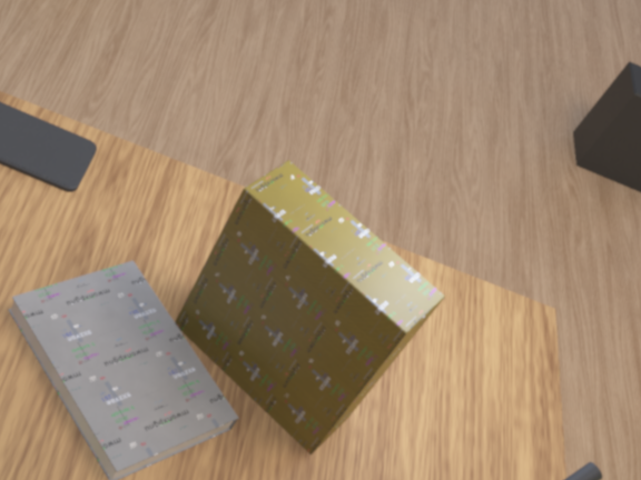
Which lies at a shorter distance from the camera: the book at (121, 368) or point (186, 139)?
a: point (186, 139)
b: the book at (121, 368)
b: the book at (121, 368)
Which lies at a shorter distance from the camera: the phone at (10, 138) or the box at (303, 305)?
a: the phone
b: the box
b: the box
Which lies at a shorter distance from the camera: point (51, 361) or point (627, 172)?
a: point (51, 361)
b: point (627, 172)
a: point (51, 361)
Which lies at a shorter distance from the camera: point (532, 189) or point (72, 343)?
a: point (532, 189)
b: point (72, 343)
b: point (72, 343)
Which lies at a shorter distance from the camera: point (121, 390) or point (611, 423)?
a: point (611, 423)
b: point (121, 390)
b: point (121, 390)
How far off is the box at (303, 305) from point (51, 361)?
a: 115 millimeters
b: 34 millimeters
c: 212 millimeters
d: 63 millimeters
c: 212 millimeters
